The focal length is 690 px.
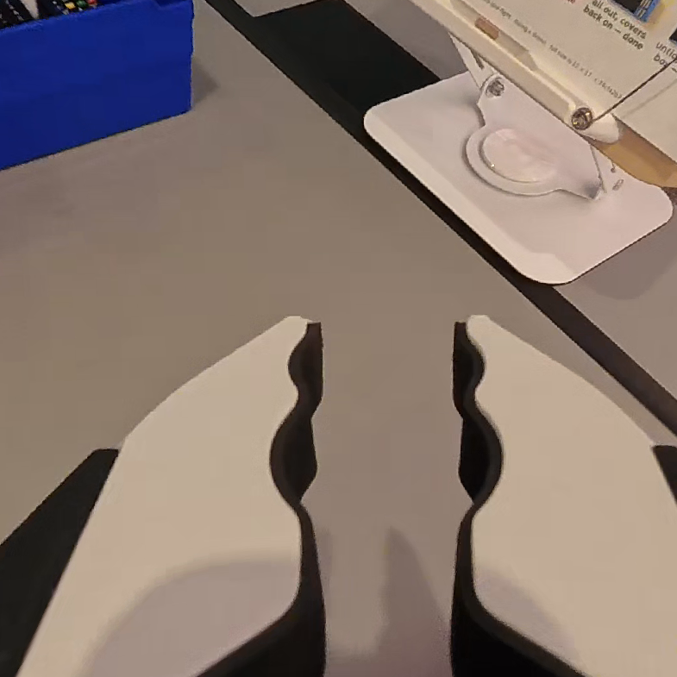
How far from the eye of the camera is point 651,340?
0.458m

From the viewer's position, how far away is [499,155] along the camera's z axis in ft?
1.794

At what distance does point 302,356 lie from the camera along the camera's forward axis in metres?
0.122

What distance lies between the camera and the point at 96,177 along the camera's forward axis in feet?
1.693
